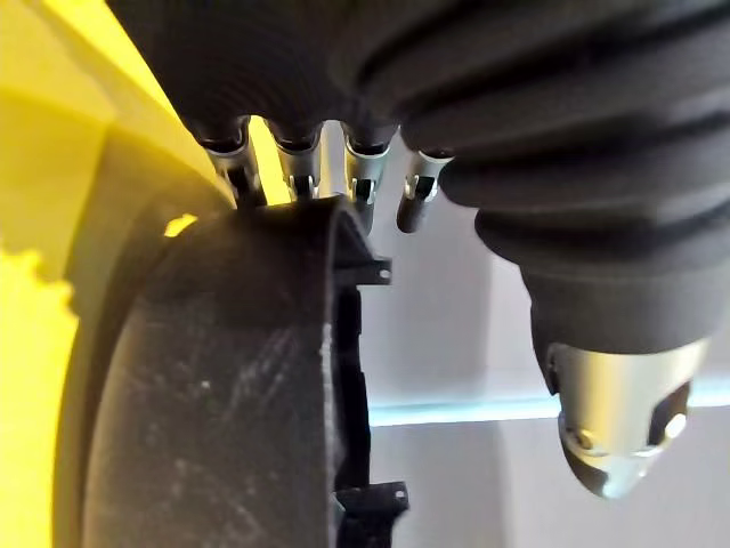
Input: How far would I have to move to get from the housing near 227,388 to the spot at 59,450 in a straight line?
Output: 4.5 centimeters
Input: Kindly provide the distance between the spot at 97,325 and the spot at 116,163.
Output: 4.5 centimeters
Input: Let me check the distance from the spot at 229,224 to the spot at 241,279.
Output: 2.0 centimeters
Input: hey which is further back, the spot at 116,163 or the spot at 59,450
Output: The spot at 116,163
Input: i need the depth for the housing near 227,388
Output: 6.8 centimeters
